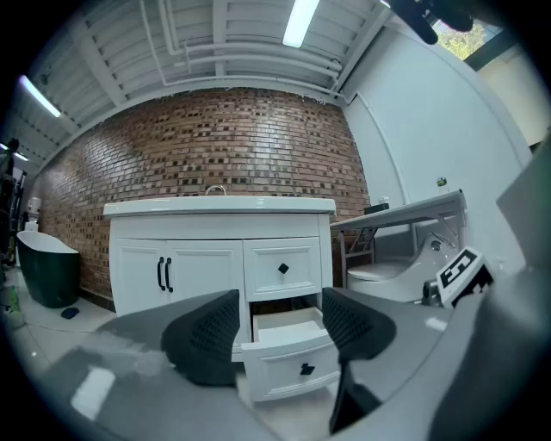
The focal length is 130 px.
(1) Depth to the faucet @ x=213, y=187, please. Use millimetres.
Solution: 893 mm
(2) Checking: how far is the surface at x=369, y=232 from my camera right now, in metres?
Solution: 0.917 m
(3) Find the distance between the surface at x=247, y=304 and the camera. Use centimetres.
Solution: 40.4 cm
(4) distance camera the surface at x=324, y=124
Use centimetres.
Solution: 116.5 cm
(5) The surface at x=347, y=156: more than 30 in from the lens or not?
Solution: Yes
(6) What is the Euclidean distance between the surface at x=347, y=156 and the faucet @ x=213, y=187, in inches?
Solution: 49.9 in
